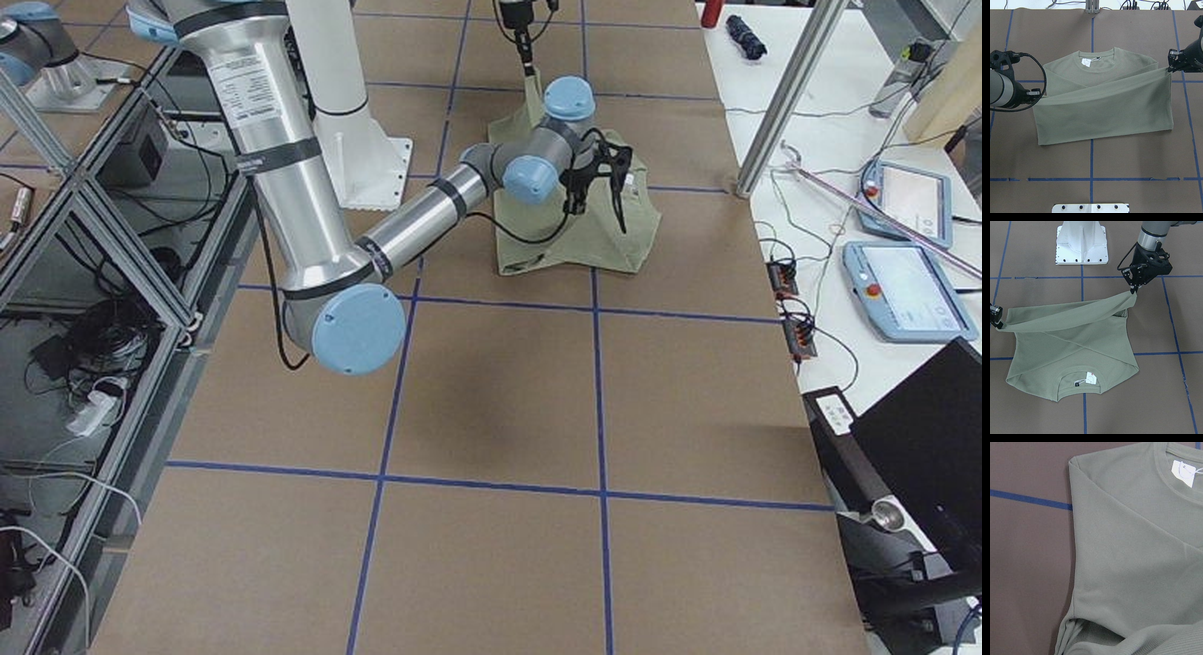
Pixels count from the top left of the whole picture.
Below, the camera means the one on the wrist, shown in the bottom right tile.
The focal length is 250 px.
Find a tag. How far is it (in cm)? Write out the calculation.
Position in the image: (1182, 471)
Edges: (1172, 468), (1193, 477)
Span in pixels = sqrt((1193 - 1172)^2 + (477 - 468)^2) = 23 px
True span ≈ 4.0 cm
Distance from the camera = focal length * true span / span in pixels = 250 * 4.0 / 23 = 43.5 cm
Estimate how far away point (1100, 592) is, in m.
0.360
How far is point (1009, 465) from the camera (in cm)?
37.9
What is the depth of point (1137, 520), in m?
0.382
